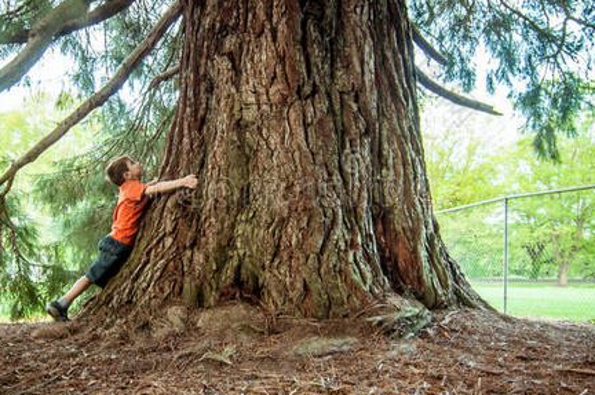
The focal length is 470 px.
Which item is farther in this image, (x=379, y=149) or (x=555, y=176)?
(x=555, y=176)

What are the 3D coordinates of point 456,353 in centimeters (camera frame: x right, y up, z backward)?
(75, -74, -230)

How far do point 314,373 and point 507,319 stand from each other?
1608 mm

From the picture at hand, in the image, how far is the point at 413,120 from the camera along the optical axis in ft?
11.2

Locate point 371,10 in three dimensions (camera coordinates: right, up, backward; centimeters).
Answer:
(51, 131, -325)

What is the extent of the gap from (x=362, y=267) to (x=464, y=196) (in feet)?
53.3

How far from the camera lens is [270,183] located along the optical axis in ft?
8.87

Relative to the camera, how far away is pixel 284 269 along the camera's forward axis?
2556mm

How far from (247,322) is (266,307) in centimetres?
14

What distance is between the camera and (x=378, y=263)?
2746 millimetres

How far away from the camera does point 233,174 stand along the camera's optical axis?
9.09 ft

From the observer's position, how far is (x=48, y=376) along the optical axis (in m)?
2.05

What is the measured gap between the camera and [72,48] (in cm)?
398

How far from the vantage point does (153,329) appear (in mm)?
2480

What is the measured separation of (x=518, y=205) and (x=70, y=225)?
22.1 ft

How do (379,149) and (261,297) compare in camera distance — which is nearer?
(261,297)

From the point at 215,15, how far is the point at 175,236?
1.45m

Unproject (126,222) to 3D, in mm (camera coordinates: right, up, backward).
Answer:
(-1131, -161, -3084)

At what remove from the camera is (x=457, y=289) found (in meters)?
3.15

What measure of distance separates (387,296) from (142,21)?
12.4ft

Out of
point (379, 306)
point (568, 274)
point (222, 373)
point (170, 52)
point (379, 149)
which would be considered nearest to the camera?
point (222, 373)

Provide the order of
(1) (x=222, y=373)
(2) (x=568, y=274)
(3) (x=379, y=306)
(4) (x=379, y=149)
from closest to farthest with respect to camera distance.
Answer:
(1) (x=222, y=373), (3) (x=379, y=306), (4) (x=379, y=149), (2) (x=568, y=274)

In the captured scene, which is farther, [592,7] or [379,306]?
[592,7]
